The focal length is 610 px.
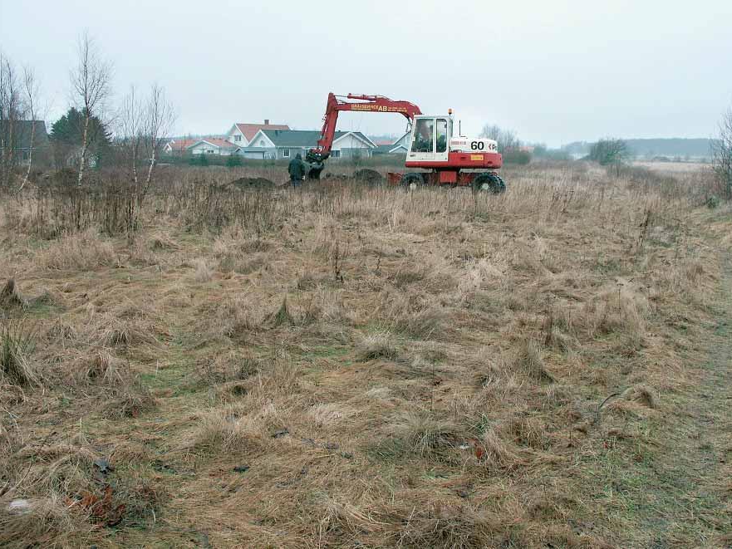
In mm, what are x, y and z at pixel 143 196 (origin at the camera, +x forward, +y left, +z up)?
(12830, 4626, 1624)

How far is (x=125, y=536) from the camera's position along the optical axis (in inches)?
113

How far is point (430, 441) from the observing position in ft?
12.4

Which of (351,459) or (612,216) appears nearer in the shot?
(351,459)

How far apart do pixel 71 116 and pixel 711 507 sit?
40.6 m

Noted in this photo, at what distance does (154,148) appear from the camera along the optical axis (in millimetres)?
20576

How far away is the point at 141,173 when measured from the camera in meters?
21.0

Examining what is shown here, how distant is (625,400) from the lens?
14.6 ft

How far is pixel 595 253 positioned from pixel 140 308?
7.36 meters

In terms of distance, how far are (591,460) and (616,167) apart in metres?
46.0

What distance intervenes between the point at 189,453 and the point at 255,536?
0.93 metres

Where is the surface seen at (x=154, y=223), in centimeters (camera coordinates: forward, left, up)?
(1129, 387, 94)

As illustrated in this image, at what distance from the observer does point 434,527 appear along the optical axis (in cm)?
292

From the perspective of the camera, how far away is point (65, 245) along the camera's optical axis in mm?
8572

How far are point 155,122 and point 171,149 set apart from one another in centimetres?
3177

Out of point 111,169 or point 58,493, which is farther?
point 111,169

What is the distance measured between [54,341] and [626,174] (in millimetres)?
36203

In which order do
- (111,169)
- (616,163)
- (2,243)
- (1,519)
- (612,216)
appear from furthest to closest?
(616,163)
(111,169)
(612,216)
(2,243)
(1,519)

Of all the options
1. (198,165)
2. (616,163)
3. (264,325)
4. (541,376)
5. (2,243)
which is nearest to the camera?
(541,376)

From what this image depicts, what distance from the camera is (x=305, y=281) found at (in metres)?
7.81

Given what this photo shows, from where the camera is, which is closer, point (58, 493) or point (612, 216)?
point (58, 493)

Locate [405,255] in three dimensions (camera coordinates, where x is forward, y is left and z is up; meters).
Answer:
(9.45, -0.62, 0.30)

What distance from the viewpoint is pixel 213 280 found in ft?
25.9
